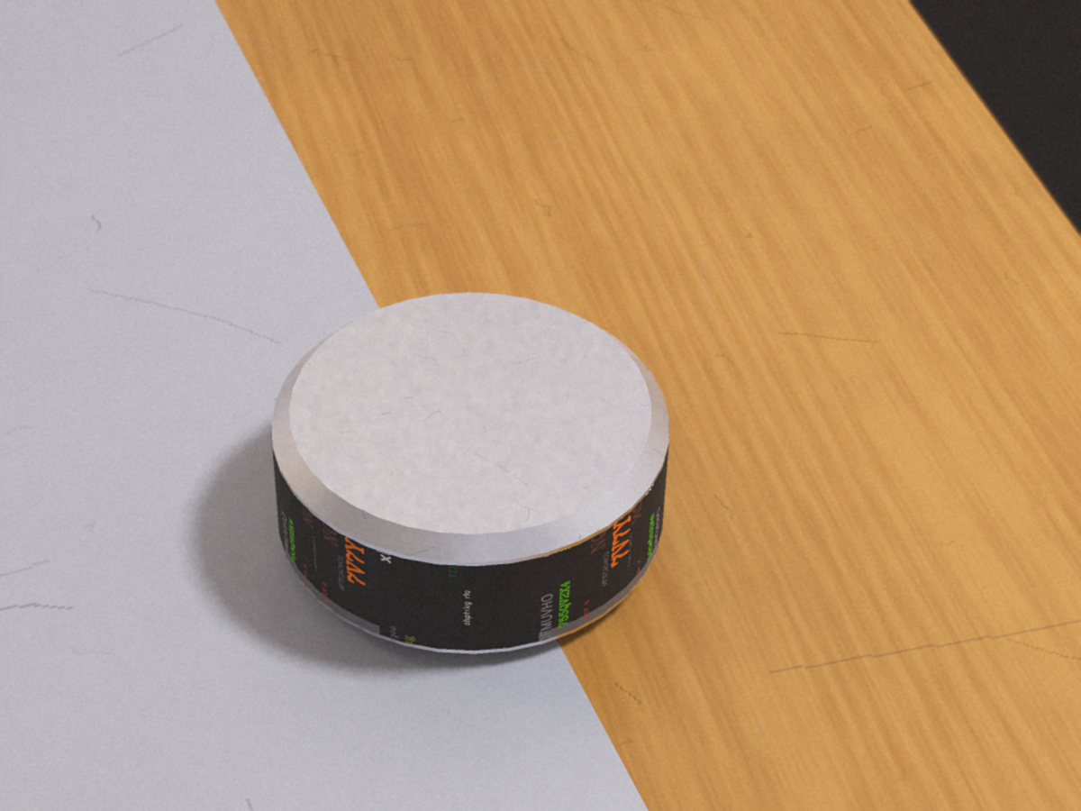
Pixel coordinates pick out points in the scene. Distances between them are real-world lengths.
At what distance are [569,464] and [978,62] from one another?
181.4 centimetres

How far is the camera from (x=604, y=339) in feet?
1.66

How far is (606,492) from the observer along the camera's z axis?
1.542ft

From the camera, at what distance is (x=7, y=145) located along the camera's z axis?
0.62 metres

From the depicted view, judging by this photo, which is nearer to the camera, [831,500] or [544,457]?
[544,457]

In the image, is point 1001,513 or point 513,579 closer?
point 513,579

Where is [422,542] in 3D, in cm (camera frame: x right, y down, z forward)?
(-2.4, 2.8, 46.1)

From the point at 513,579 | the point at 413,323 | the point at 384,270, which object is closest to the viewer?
the point at 513,579

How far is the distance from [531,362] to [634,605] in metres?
0.06

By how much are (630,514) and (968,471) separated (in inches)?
3.83

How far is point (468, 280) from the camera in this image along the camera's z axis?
1.894ft

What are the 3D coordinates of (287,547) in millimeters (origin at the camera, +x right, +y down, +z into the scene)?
(-54, 30, 493)

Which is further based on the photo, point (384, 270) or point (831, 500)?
point (384, 270)

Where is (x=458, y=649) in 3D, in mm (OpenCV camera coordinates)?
(-17, 51, 477)

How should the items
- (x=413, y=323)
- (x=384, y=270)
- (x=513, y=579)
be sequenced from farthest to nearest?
(x=384, y=270) > (x=413, y=323) > (x=513, y=579)

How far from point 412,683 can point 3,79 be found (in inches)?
9.92

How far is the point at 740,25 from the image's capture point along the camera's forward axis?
2.193 feet

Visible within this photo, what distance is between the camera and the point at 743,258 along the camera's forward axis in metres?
0.59

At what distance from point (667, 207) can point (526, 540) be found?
165mm

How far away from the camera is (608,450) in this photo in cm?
48.0

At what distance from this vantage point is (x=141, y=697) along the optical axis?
1.550 feet

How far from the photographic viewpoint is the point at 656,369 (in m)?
0.55

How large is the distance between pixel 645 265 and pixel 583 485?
0.12 metres
